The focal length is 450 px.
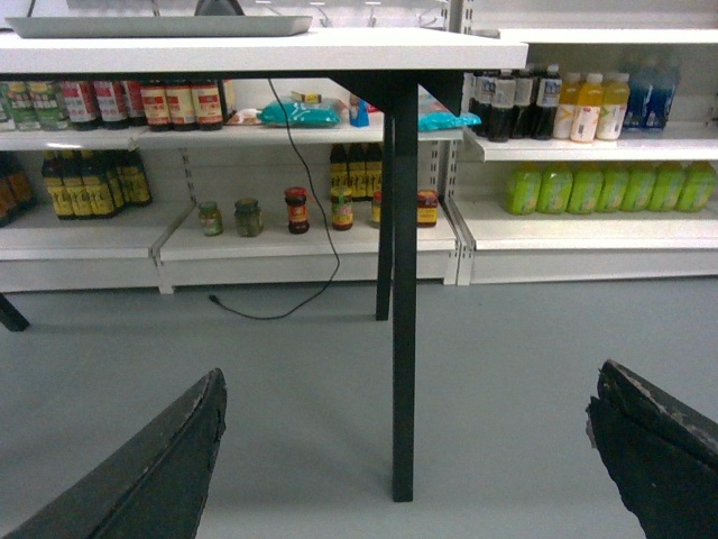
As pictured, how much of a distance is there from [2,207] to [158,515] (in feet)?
6.104

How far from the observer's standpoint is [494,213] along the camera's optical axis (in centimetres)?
155.8

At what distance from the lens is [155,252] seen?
137.4cm

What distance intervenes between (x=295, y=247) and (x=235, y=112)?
50.9 centimetres

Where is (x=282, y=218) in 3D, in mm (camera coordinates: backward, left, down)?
(-1541, 292, -205)

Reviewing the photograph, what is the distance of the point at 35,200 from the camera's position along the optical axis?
166.2 cm

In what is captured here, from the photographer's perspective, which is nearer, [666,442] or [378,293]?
[666,442]

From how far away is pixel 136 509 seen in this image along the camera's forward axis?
66 mm

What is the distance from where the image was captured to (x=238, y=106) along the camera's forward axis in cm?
152.6

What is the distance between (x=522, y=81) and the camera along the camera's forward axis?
52.27 inches

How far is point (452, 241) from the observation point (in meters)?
1.378

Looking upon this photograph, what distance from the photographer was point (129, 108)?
4.412 feet

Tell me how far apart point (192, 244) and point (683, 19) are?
5.705 ft

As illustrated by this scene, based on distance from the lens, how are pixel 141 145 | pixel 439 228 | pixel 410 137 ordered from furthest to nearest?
pixel 439 228 → pixel 141 145 → pixel 410 137

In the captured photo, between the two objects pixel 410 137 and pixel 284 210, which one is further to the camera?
pixel 284 210

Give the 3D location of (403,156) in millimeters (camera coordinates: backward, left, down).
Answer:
(-630, -50, -170)

